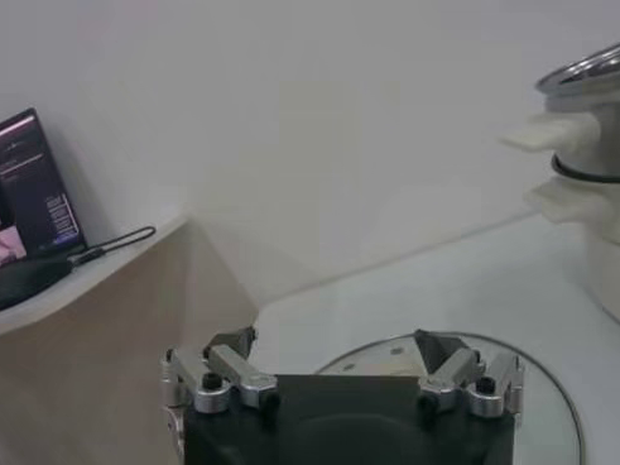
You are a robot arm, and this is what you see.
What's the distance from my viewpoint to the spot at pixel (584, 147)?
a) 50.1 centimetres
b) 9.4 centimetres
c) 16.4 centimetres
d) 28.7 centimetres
d)

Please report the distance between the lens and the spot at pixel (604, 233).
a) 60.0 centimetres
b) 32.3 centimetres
b)

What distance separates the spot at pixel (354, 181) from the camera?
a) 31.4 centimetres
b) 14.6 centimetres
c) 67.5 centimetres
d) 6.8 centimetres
c)

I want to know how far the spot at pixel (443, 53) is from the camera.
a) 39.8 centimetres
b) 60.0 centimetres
b)

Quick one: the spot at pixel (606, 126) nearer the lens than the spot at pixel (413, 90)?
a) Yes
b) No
a)

